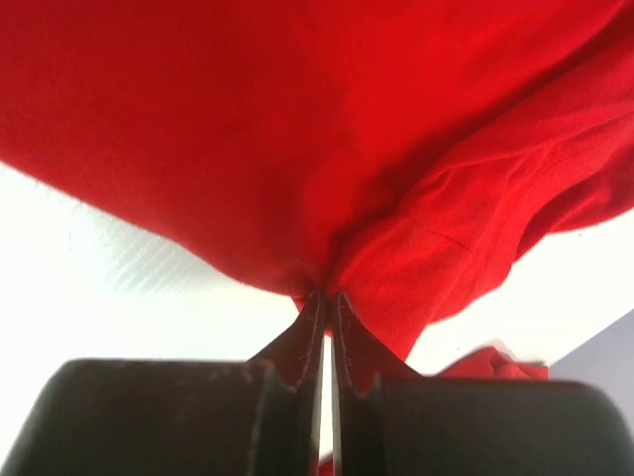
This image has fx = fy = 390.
Next: depth of pixel <516, 355> minus depth of pixel <381, 209>.
1: 21.3cm
2: 40.0cm
1
Next: depth of the red t-shirt at <297, 129> minus depth of pixel <258, 33>.
2.1cm
Next: depth of pixel <447, 31> minus depth of pixel <50, 52>.
1: 2.9cm
2: 1.8cm
1
Next: depth of pixel <559, 229> minus depth of pixel <377, 309>.
1: 4.0cm
2: 17.8cm
3: 8.4cm
1
How far is it from the red t-shirt at <297, 129> over to pixel <381, 209>?
1: 14.1cm
2: 8.2cm
3: 4.7cm
4: 2.7cm
3
From pixel <50, 52>, how far is pixel <447, 31>?
1: 10.5cm
2: 16.9cm
1
